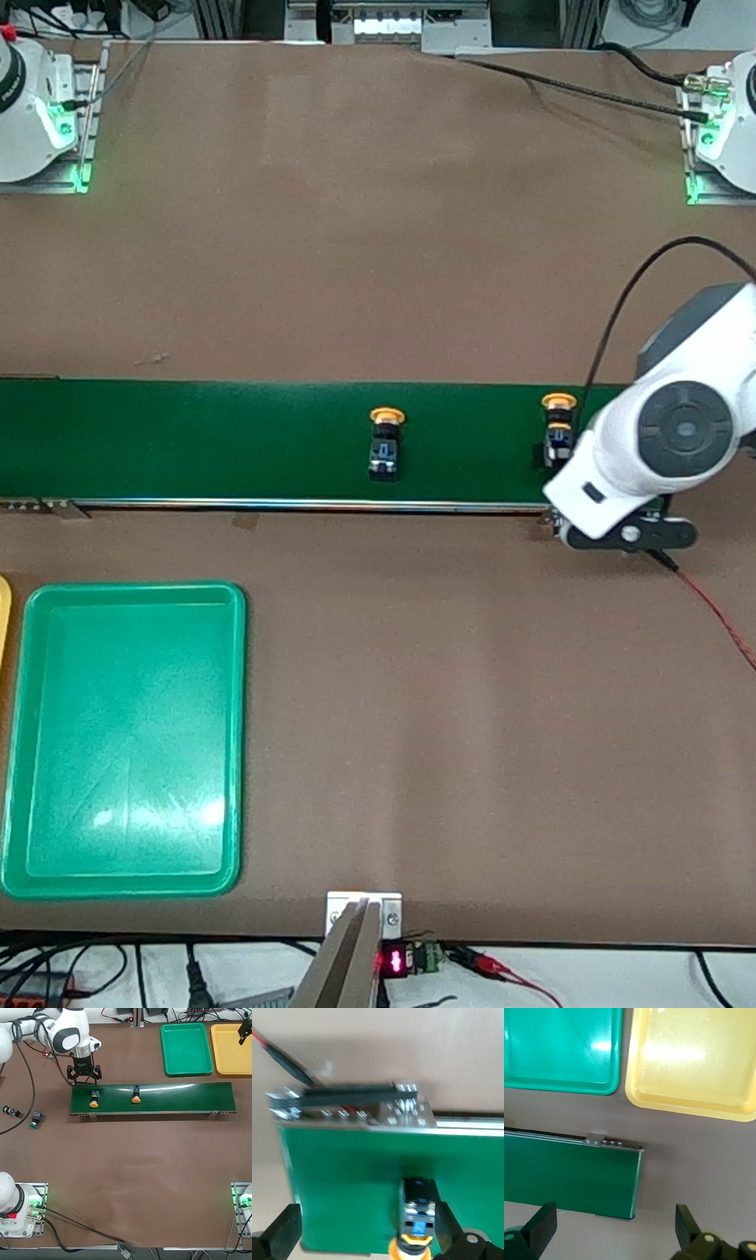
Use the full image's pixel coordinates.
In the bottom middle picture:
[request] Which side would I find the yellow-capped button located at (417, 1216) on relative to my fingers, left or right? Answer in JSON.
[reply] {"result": "right"}
